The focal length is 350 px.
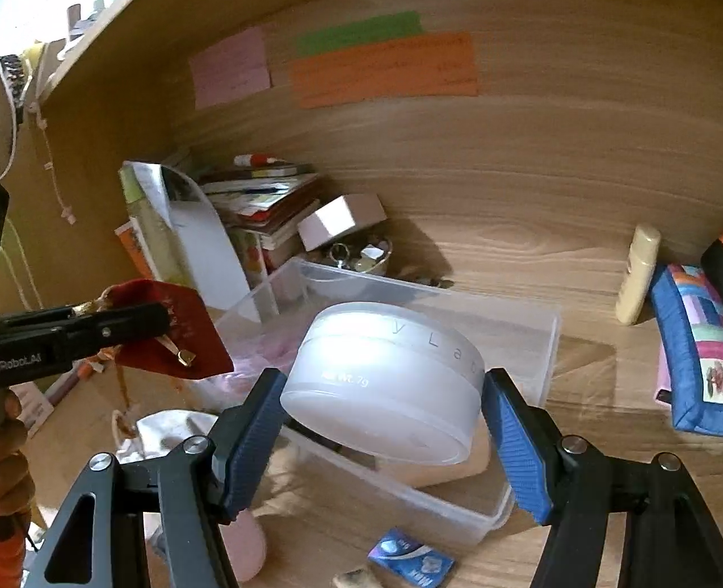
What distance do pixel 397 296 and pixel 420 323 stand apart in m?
0.204

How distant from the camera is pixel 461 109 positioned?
0.967 feet

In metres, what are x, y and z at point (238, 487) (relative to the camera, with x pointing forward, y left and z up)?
(0.069, 0.029, -0.045)

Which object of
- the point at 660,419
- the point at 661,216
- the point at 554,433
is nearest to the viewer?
the point at 554,433

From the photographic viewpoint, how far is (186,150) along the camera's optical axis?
0.469m

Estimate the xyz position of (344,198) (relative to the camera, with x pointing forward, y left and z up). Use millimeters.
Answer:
(338, 17, 94)

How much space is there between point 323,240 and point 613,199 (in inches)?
11.91

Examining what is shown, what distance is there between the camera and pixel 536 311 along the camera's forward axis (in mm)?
231

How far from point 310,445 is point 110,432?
0.915 ft

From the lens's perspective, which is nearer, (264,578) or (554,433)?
(554,433)

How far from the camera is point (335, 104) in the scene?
0.346 meters

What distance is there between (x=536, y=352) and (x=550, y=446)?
20.8cm

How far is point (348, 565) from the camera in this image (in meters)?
0.177

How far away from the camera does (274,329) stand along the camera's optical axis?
1.115ft

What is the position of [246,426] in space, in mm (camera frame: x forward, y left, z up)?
(85, 31, -35)

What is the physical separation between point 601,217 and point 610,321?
4.24 inches

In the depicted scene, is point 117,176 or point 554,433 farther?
point 117,176

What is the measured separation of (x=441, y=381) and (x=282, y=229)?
1.020ft

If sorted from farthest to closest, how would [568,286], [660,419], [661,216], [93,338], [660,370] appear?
[568,286]
[661,216]
[660,370]
[660,419]
[93,338]

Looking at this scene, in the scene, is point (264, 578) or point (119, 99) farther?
point (119, 99)

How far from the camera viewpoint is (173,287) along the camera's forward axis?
0.193 meters

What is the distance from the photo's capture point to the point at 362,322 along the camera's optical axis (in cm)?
9.9

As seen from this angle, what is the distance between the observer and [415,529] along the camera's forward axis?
7.53 inches
